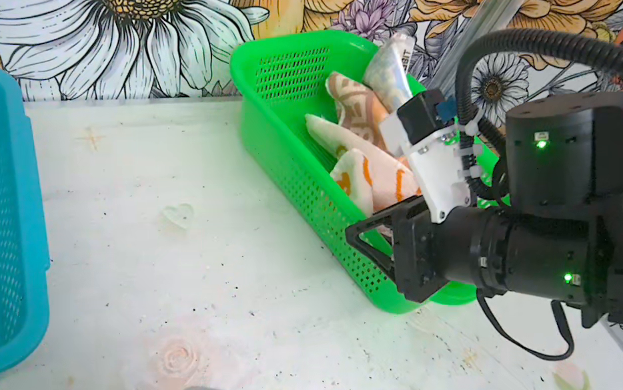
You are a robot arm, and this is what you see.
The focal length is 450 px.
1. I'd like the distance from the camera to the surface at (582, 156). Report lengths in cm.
27.5
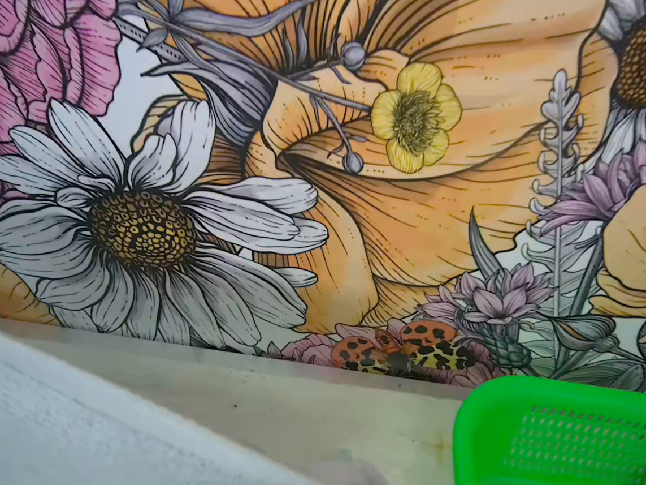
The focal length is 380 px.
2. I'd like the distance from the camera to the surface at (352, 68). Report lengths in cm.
25.6
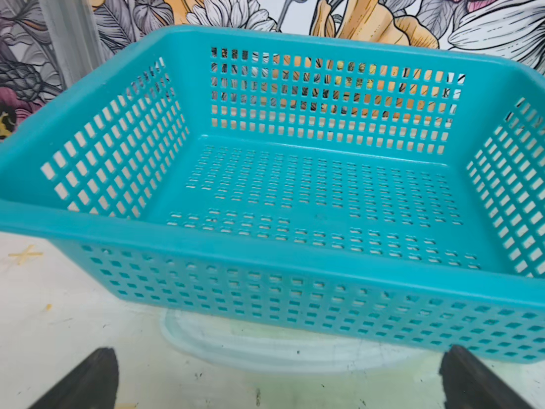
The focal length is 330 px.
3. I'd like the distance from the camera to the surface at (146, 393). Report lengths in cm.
19.5
